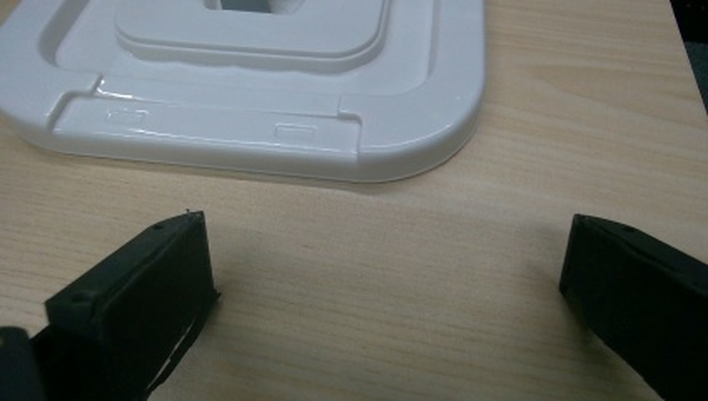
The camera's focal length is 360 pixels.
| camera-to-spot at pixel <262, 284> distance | 97 millimeters |
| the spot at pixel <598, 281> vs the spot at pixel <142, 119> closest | the spot at pixel <598, 281> |
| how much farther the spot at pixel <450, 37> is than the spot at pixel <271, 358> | 35 millimeters |
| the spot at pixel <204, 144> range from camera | 106 millimeters |
